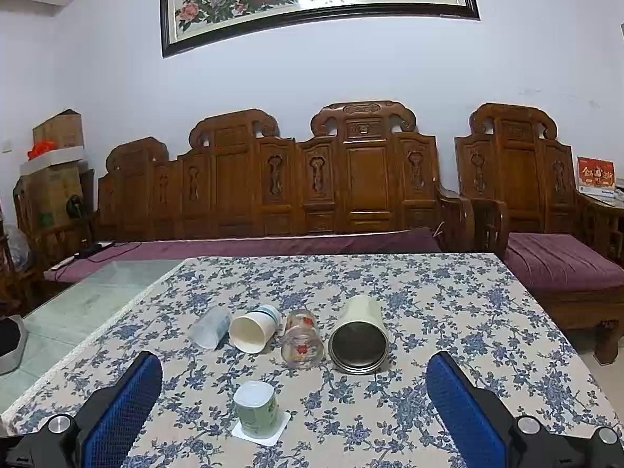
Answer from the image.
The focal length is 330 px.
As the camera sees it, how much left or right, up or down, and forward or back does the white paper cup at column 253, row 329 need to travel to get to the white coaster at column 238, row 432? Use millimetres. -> left 4 mm; down 110 mm; back 161 mm
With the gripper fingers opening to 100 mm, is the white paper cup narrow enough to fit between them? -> yes
